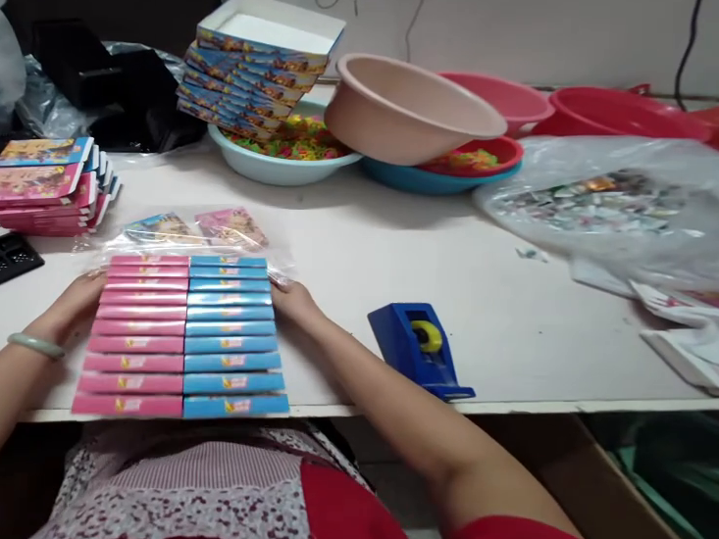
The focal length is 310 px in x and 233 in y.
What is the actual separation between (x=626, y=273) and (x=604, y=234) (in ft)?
0.312

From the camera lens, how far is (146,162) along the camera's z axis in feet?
1.714

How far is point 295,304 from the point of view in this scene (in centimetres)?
42.0

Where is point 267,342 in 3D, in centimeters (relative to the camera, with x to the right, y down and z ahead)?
(-9.1, 10.3, 33.3)

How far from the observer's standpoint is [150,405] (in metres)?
0.247

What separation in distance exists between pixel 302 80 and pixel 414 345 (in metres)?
0.523

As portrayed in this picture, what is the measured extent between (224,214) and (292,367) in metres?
0.337

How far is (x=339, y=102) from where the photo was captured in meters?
0.576

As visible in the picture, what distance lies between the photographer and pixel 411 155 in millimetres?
637

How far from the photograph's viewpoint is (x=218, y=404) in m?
0.278

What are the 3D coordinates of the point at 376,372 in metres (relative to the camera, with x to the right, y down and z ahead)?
(0.012, 0.141, 0.387)

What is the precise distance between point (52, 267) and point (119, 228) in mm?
137

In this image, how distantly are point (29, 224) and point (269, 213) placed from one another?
1.377 feet

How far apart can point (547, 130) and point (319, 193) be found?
0.686 meters

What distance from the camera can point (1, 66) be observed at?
30.3 cm

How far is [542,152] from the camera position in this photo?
813 millimetres

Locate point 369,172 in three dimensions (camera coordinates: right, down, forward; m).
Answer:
(0.022, -0.277, 0.727)

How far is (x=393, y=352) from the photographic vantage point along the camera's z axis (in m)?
0.489
